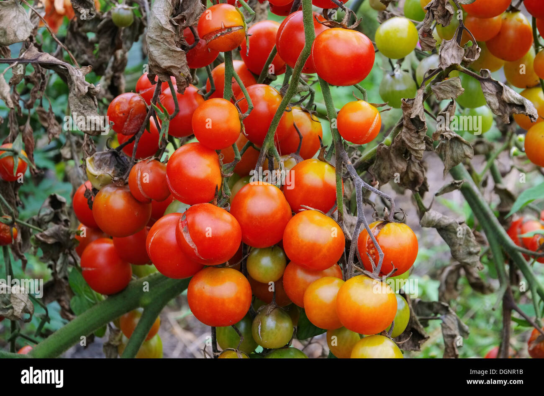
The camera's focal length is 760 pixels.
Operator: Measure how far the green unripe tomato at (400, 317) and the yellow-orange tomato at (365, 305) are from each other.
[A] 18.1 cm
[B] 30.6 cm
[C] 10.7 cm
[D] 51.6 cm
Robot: [C] 10.7 cm
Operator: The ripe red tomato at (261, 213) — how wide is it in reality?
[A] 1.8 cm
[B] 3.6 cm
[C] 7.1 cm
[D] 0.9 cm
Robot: [B] 3.6 cm
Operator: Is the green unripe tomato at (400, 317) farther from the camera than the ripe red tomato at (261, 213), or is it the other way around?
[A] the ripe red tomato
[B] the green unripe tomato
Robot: [B] the green unripe tomato
